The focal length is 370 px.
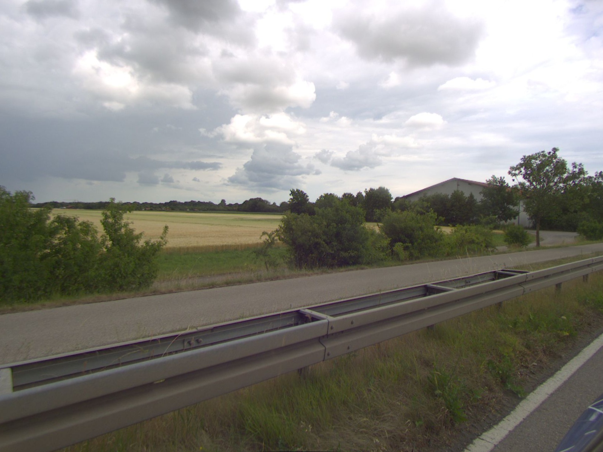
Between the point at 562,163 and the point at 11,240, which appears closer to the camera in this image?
the point at 11,240

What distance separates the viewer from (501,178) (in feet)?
211

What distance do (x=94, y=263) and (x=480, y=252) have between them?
17.1 m

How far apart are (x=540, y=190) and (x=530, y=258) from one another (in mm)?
11439

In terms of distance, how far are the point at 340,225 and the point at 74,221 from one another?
790 centimetres

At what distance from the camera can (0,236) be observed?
707 centimetres

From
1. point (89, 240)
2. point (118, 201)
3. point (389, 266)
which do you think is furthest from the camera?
point (389, 266)

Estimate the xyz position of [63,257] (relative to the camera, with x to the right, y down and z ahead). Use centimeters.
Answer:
(-489, 61, 770)

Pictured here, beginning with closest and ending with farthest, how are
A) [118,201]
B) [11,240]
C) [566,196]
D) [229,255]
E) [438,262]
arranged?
[11,240]
[118,201]
[438,262]
[229,255]
[566,196]

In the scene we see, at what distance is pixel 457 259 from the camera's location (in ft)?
48.9

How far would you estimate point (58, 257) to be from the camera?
26.1ft

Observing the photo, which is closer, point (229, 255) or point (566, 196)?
point (229, 255)

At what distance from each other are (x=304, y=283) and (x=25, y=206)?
19.6 feet

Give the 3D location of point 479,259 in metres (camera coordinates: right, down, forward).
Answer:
(7.16, 1.30, 15.08)

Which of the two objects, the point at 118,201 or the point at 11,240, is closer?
the point at 11,240

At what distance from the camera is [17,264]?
7.07 metres

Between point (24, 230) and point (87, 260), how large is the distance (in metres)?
1.35

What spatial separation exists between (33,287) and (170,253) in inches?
555

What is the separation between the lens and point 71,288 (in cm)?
764

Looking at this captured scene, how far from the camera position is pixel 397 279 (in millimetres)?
9563

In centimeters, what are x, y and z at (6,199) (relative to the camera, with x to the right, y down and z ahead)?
(-538, -47, 682)

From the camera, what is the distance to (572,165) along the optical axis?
26049 millimetres

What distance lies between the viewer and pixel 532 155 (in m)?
25.9
